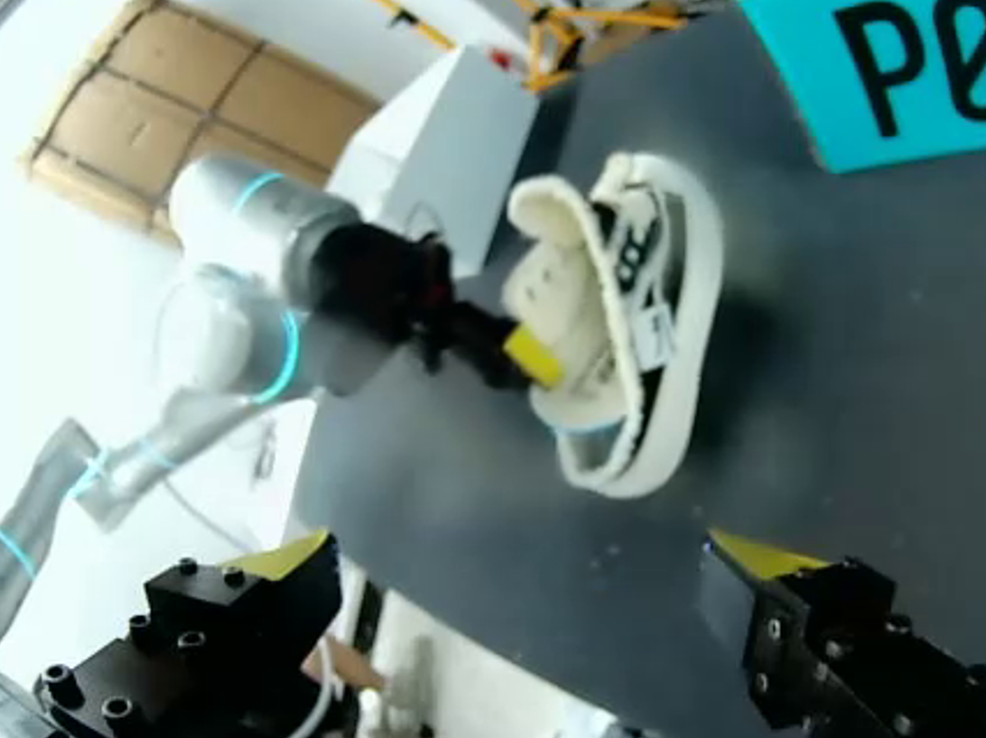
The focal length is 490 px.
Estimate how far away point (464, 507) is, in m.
0.439
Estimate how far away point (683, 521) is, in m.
0.282
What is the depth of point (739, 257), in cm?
31.7
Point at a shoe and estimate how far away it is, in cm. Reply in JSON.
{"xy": [616, 290], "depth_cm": 25.9}
